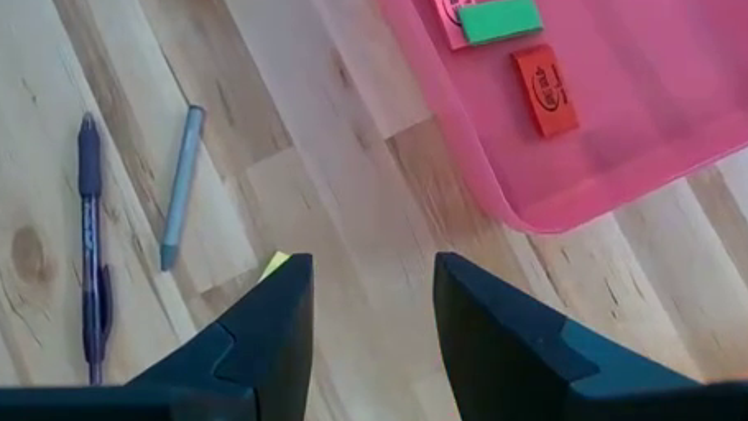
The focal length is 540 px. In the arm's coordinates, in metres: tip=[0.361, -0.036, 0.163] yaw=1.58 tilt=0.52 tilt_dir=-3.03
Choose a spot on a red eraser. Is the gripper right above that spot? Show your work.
Red eraser: at (554, 114)
Where the gripper would land: (367, 274)
Offset right in the picture: about 0.098 m
Offset up in the picture: about 0.083 m
Picture right, in the arm's axes = (cos(yaw), sin(yaw)) = (cos(1.58), sin(1.58)) = (-0.009, 1.000)
Picture up, in the arm's axes = (-sin(yaw), cos(yaw)) = (-1.000, -0.009)
Move = offset right * picture right + offset up * picture up = 0.098 * (-0.009, 1.000) + 0.083 * (-1.000, -0.009) = (-0.084, 0.097) m
New position = tip + move = (0.361, -0.036) + (-0.084, 0.097) = (0.277, 0.061) m
Distance to move = sqrt((-0.084)^2 + 0.097^2) = 0.128 m
Lined up (within 0.02 m)? 0.128 >= 0.02, so no
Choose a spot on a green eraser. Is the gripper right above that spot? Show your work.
Green eraser: at (503, 18)
Where the gripper would land: (367, 274)
Offset right in the picture: about 0.072 m
Offset up in the picture: about 0.133 m
Picture right, in the arm's axes = (cos(yaw), sin(yaw)) = (cos(1.58), sin(1.58)) = (-0.009, 1.000)
Picture up, in the arm's axes = (-sin(yaw), cos(yaw)) = (-1.000, -0.009)
Move = offset right * picture right + offset up * picture up = 0.072 * (-0.009, 1.000) + 0.133 * (-1.000, -0.009) = (-0.134, 0.071) m
New position = tip + move = (0.361, -0.036) + (-0.134, 0.071) = (0.227, 0.035) m
Distance to move = sqrt((-0.134)^2 + 0.071^2) = 0.152 m
Lined up (within 0.02 m)? 0.152 >= 0.02, so no
